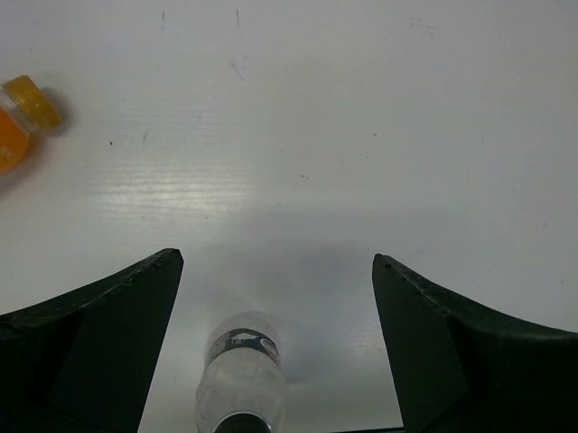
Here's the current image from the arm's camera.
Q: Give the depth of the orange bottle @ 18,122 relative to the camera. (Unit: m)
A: 0.258 m
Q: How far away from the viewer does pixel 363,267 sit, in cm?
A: 33.0 cm
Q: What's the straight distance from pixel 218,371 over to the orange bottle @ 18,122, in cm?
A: 23.0 cm
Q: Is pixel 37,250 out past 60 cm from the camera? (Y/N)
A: N
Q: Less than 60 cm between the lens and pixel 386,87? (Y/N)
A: Y
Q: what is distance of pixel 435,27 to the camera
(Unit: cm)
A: 33.5 cm
